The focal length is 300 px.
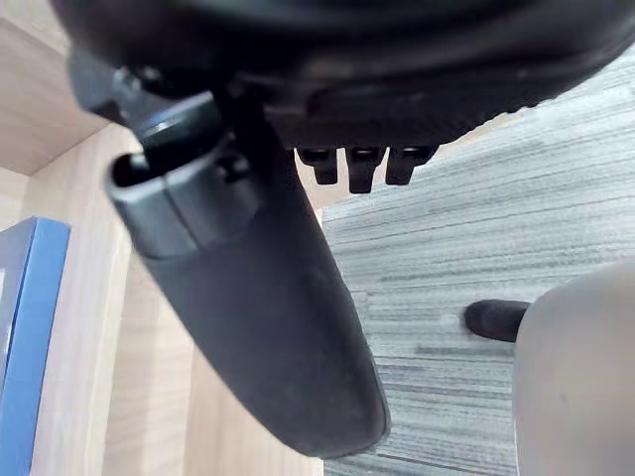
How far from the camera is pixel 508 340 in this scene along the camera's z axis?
511 mm

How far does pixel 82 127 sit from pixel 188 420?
710 mm

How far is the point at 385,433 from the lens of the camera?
0.086m

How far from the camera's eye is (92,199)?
40.1 cm

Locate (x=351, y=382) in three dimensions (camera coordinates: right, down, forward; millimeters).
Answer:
(7, 34, 71)

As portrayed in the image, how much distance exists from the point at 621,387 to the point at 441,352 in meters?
0.433

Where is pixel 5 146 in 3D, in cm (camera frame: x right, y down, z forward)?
(-48.7, -14.2, 44.5)

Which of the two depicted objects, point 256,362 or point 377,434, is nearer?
point 256,362

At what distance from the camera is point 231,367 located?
0.060m

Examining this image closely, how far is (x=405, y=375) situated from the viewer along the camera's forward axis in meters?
0.591

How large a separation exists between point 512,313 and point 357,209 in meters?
0.378

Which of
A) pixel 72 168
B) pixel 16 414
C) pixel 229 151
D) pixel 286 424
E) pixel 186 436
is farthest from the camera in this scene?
pixel 186 436

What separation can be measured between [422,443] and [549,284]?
1.198 feet

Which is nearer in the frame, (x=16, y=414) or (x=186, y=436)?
(x=16, y=414)

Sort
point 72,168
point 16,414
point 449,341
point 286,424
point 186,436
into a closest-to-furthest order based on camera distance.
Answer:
point 286,424 < point 16,414 < point 72,168 < point 449,341 < point 186,436

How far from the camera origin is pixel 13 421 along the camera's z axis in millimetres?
330

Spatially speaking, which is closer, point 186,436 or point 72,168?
point 72,168

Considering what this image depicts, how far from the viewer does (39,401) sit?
36.1 centimetres

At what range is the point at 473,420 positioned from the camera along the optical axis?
0.520 metres

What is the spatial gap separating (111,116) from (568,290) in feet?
0.877

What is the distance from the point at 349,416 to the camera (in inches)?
2.89

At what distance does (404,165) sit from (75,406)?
0.423 m

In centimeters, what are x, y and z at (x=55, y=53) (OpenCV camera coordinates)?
(-26.6, -18.4, 28.9)
